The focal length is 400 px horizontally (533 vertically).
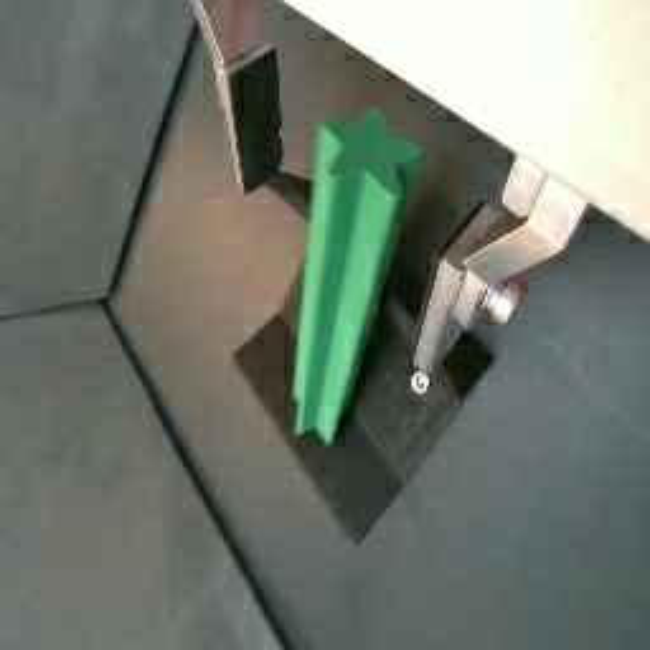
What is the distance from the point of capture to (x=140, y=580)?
31.5cm

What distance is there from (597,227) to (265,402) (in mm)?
192

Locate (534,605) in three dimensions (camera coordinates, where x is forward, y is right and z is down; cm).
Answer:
(21.0, 11.6, 11.3)

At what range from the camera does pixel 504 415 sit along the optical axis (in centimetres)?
21.1

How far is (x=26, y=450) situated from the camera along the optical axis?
1.161ft

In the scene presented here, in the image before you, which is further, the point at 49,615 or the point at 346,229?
the point at 49,615

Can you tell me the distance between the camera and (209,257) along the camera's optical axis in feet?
1.06

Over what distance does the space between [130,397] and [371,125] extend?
12.78 inches

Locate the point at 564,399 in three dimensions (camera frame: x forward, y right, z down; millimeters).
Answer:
(195, 123, 28)

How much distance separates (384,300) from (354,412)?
8.7cm

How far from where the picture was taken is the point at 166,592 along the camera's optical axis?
12.29 inches

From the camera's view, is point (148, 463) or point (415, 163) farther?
point (148, 463)

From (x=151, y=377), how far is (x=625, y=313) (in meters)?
0.36

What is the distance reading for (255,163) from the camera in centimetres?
16.1

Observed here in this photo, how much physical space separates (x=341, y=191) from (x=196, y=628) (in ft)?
0.95

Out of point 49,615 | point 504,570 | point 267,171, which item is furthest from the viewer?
point 49,615

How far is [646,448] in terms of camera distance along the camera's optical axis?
0.589 feet

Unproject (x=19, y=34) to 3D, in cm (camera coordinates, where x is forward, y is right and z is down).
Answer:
(30.1, -22.8, -16.7)

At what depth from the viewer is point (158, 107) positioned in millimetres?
328

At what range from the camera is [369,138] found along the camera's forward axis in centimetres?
13.1

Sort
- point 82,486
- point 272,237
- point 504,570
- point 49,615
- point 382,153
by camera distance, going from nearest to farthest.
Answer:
point 382,153 < point 504,570 < point 272,237 < point 49,615 < point 82,486

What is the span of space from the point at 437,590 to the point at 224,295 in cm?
21.6

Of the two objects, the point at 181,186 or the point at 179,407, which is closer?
the point at 181,186
